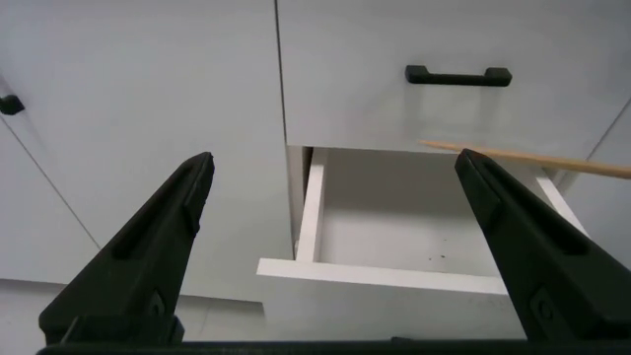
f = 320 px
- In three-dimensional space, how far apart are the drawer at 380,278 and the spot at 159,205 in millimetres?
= 226
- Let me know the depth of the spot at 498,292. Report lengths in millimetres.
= 276
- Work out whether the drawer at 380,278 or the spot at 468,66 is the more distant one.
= spot at 468,66
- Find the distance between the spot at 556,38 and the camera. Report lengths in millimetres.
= 302
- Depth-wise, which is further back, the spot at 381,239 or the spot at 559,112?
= spot at 381,239
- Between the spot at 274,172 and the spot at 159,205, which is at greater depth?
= spot at 274,172
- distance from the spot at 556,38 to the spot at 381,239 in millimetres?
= 331
